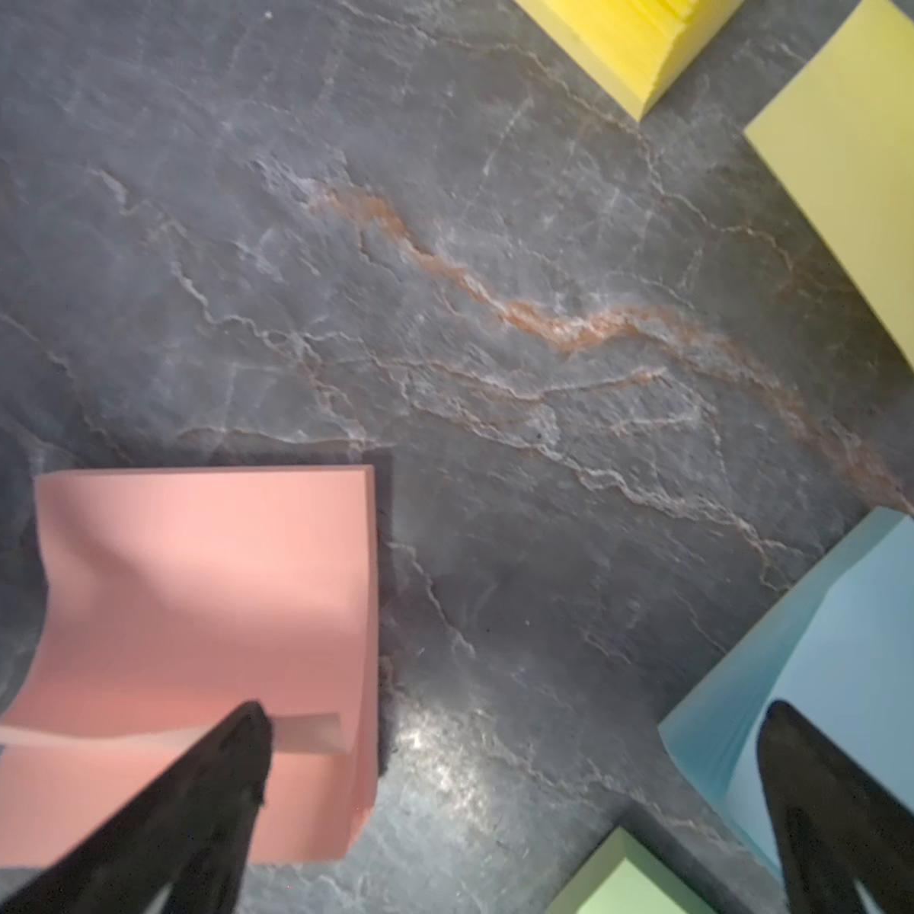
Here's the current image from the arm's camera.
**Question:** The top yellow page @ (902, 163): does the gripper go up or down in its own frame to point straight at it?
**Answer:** Up

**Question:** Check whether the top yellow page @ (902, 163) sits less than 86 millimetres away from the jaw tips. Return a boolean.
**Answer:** False

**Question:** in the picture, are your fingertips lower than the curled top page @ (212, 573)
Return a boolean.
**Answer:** True

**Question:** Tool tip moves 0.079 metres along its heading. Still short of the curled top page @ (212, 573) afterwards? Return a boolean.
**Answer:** False

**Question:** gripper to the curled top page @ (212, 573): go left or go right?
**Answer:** left

